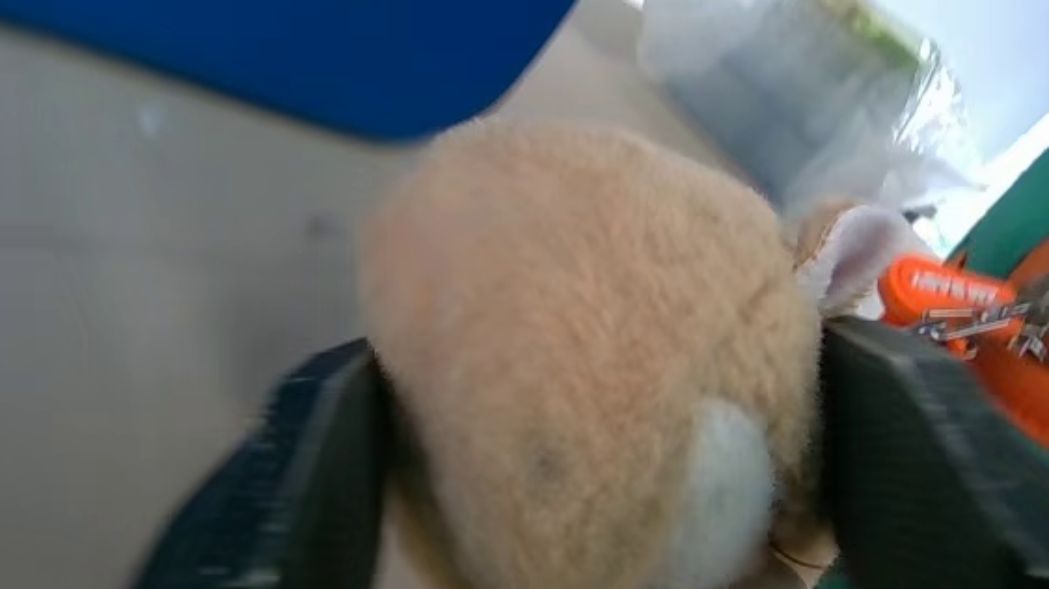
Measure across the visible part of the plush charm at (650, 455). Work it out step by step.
Actual size ≈ 5.0 cm
Edge pixels: (391, 384), (817, 502)
Apparent size = √((817 − 391)² + (502 − 384)²) = 442 px
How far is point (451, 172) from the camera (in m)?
0.091
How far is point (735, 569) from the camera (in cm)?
8.1
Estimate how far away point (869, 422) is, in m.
0.075
